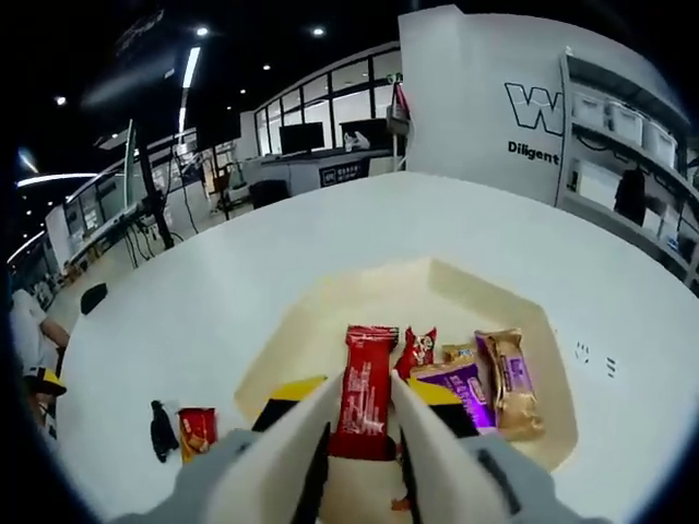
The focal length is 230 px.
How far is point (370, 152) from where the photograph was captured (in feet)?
6.587

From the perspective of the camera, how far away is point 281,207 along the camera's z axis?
51.1 centimetres

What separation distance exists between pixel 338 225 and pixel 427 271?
217mm

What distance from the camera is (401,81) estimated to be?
174.5 centimetres

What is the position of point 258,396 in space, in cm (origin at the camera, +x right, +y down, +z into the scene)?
(-6.4, 7.5, 11.7)

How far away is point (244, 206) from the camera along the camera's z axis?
3.390 metres

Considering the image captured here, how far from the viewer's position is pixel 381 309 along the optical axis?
19.0cm

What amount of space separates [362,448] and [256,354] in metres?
0.116

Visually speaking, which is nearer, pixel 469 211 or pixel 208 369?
pixel 208 369

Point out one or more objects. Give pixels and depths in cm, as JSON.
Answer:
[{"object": "orange packet", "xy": [197, 428], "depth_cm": 9.4}, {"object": "cream container", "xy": [328, 317], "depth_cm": 17.9}, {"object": "red snack bar", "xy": [365, 393], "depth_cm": 11.8}]

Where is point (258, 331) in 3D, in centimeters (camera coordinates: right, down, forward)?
(-9.4, 5.0, 18.9)

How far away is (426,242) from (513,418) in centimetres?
25.4

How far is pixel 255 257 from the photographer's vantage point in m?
0.307

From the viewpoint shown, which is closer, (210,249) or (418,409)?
(418,409)

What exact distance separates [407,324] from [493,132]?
7.873 ft

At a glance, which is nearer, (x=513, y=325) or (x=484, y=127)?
(x=513, y=325)

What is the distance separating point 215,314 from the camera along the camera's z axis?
20.7 cm

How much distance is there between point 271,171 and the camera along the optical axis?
225.2cm
